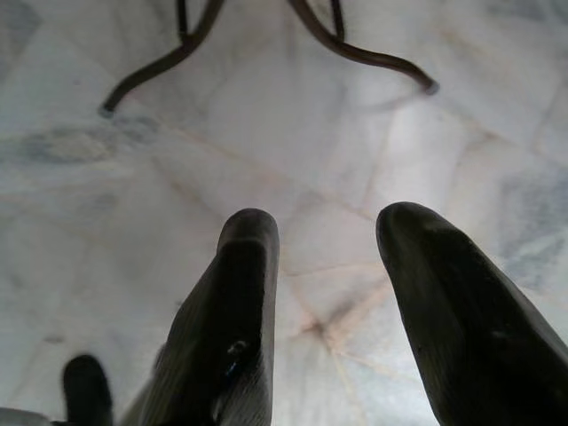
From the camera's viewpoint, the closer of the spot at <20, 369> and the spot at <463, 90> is the spot at <20, 369>.
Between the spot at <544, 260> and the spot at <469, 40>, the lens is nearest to the spot at <544, 260>.
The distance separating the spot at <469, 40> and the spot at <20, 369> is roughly 114 cm.
